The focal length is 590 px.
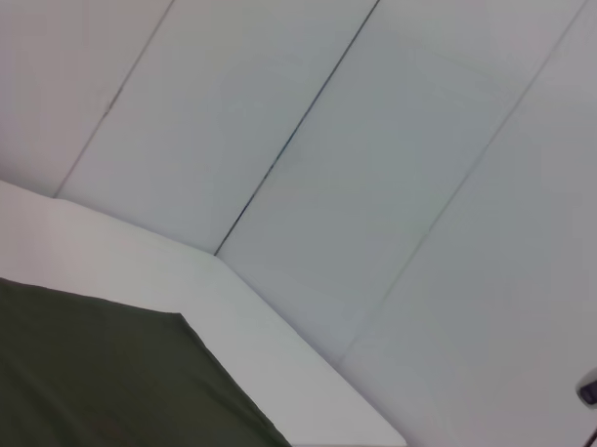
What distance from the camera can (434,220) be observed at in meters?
1.020

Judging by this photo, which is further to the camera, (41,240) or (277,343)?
(277,343)

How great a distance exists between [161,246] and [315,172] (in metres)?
0.335

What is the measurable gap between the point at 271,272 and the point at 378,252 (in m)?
0.240

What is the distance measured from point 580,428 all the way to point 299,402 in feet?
1.257

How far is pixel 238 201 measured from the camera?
124.2 cm

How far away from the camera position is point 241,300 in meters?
1.079

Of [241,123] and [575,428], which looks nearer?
[575,428]

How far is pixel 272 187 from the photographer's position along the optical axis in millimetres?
1241

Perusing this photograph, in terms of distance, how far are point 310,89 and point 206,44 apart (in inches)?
10.21

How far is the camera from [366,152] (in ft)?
3.712

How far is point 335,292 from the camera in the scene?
1.094 m

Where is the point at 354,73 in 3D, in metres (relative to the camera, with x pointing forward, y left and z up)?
(1.187, -0.110, 0.298)

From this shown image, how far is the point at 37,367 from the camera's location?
50.7 centimetres

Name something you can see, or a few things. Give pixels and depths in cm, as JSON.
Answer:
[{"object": "shirt", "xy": [93, 379], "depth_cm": 54.0}]

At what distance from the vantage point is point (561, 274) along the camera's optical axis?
0.883 metres

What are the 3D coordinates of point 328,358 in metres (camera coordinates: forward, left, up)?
(1.064, -0.054, -0.242)

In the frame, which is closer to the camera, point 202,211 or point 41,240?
point 41,240
